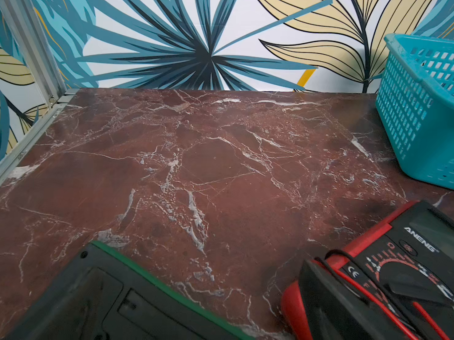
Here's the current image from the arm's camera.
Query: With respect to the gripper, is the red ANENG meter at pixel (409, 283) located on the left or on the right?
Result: Right.
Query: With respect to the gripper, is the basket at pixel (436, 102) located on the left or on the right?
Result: Right.
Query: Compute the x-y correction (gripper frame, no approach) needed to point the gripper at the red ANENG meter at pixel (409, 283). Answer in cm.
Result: 14.8 cm right; 5.4 cm down.
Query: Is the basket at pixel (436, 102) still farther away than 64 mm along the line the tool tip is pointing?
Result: Yes.
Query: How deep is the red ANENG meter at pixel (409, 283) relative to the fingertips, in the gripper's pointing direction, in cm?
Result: 2.9 cm.
